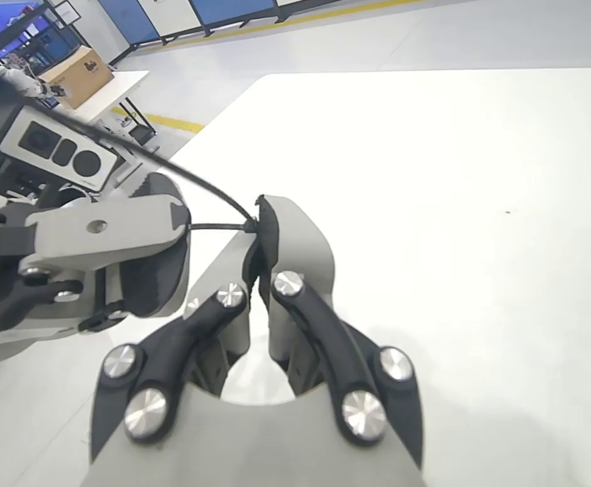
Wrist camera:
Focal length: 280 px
Question: For this image, determine the depth of the table at (455, 187).
Answer: 30.0 cm

Question: Point (494, 257) — depth?
Answer: 25.4 cm

Question: For this image, determine the depth of point (482, 71).
Answer: 37.6 cm

Question: Point (478, 303) is less than 10 cm from camera, true? Yes or no?
Answer: No

